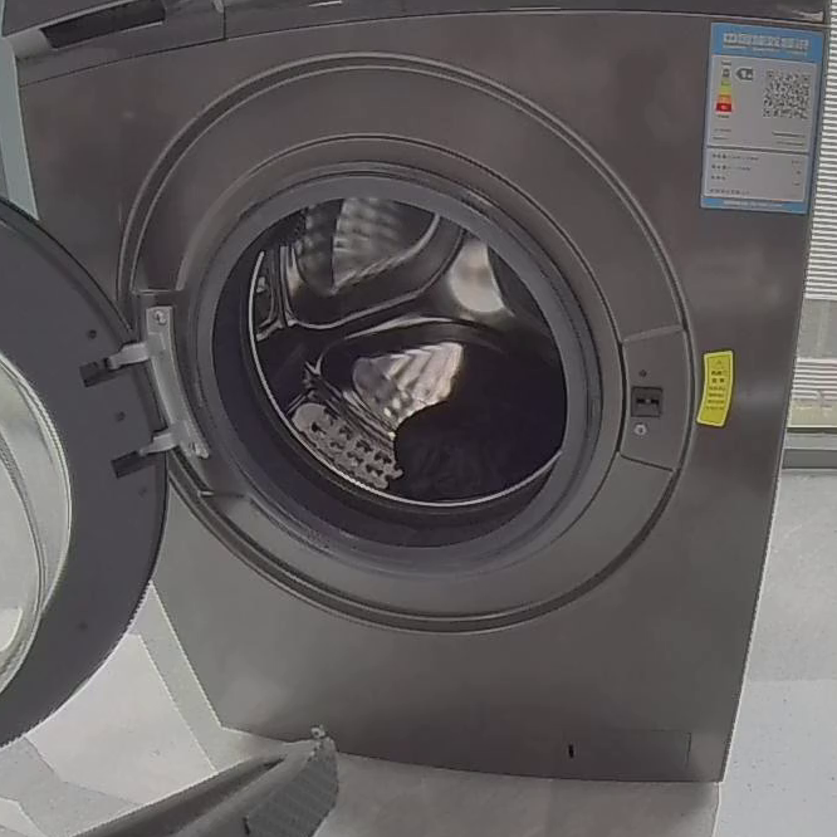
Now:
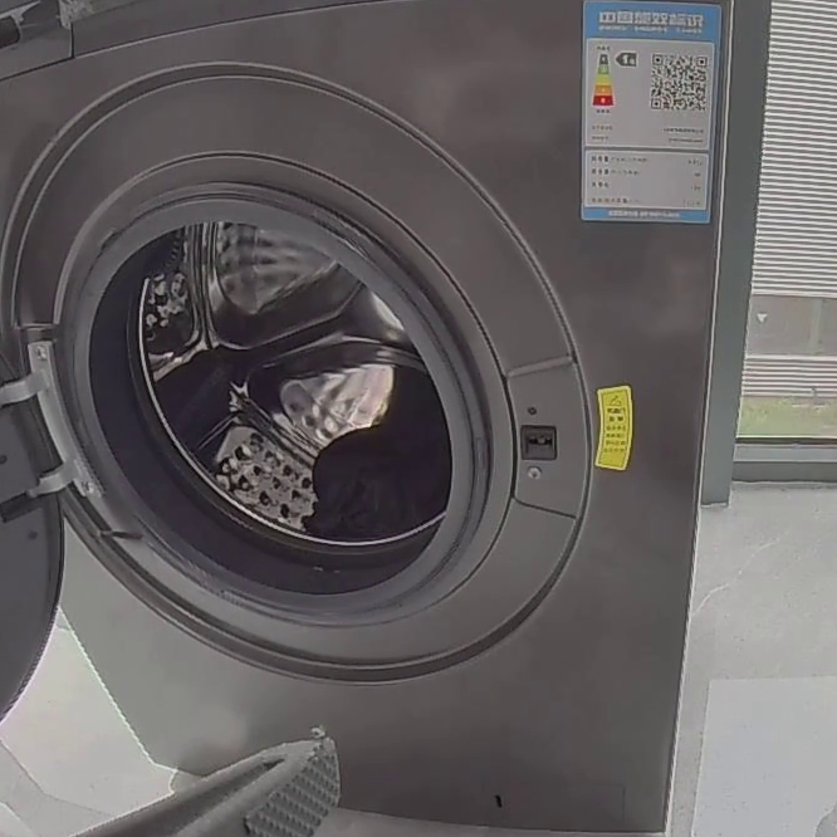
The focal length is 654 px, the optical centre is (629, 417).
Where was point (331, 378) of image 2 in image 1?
[398, 359]
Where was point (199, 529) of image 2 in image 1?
[299, 489]
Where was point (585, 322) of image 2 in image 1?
[695, 295]
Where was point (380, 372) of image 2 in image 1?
[445, 354]
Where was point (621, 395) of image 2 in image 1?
[724, 359]
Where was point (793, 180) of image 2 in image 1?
[824, 183]
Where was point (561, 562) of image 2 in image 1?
[655, 512]
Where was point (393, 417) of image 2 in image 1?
[461, 395]
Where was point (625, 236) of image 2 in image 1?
[733, 223]
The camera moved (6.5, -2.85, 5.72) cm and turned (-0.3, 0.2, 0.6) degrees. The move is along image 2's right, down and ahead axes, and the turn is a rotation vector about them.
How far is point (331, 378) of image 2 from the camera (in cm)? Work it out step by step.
Same point in image 1: (398, 359)
Lens distortion: too large to triangulate
Depth ≈ 66.4 cm
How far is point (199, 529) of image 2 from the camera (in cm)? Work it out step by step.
Same point in image 1: (299, 489)
Lens distortion: too large to triangulate
Depth ≈ 47.6 cm
